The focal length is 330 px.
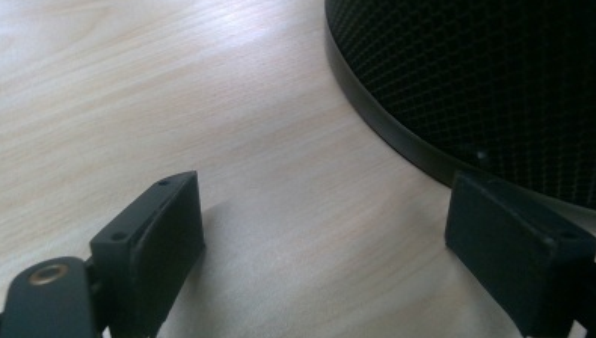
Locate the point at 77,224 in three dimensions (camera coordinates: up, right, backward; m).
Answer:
(-0.019, -0.075, -0.109)

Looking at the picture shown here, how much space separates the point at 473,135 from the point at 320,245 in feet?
0.198

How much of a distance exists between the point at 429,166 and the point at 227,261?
7.9 cm

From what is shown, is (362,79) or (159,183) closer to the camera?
(159,183)

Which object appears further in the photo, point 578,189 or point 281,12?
point 281,12

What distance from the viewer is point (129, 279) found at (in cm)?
6.1

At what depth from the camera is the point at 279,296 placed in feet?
0.330

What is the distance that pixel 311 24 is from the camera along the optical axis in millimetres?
164

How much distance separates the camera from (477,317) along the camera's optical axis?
9.9cm

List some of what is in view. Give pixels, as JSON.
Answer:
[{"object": "black mesh bin", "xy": [485, 71]}]

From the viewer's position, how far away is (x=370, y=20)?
0.111 m

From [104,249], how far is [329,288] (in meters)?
0.066

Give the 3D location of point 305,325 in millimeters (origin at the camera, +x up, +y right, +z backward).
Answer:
(-46, 2, -97)

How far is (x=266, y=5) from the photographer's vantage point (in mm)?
171

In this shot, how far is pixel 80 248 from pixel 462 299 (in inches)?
4.84

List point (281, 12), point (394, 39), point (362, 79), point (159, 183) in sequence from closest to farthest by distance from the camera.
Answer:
point (159, 183) < point (394, 39) < point (362, 79) < point (281, 12)

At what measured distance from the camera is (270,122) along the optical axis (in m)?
0.133

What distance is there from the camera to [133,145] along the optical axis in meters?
0.125
